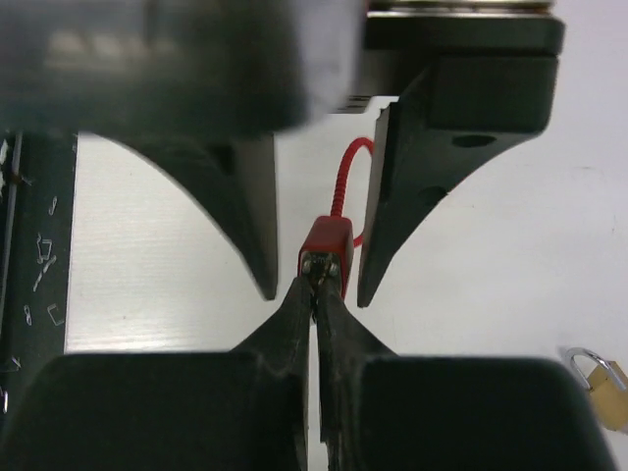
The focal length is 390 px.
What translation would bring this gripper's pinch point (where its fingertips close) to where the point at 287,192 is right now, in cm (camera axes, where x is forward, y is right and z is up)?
(17.1, -2.4, 5.8)

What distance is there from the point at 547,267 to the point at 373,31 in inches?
15.34

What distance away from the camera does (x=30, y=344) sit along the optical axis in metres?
0.256

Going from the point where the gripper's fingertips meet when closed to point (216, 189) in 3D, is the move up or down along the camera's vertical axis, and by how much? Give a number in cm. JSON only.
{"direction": "up", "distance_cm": 3.2}

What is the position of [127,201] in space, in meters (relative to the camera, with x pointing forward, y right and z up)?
(0.282, -0.141, 0.028)

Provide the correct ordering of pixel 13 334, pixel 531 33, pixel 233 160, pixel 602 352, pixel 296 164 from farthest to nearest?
pixel 602 352 → pixel 296 164 → pixel 13 334 → pixel 233 160 → pixel 531 33

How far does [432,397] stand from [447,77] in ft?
0.172

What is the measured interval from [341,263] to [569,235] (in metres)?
0.359

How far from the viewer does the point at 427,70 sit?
6.6 cm

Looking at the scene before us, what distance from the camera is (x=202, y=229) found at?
0.293m

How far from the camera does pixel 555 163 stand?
0.419 metres

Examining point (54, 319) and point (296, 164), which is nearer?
point (54, 319)

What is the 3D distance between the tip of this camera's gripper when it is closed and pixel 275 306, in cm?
15.1

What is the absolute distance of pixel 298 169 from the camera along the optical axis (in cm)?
32.9

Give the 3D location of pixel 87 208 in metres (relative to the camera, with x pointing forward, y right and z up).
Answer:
(0.273, -0.165, 0.023)

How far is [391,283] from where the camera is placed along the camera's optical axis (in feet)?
1.071

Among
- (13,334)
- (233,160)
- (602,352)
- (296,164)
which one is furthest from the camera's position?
(602,352)

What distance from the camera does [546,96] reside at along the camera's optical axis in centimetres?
6.3

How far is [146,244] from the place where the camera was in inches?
10.98

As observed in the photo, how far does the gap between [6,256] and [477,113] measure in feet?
1.025

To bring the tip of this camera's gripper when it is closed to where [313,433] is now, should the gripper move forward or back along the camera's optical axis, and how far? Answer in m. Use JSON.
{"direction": "back", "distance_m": 0.051}

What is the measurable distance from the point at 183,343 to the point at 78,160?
0.510ft

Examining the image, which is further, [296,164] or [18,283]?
[296,164]

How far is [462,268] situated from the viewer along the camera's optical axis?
1.148ft

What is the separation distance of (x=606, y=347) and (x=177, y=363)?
0.462 meters

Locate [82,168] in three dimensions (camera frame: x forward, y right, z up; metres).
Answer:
(0.279, -0.172, 0.053)

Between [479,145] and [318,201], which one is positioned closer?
[479,145]
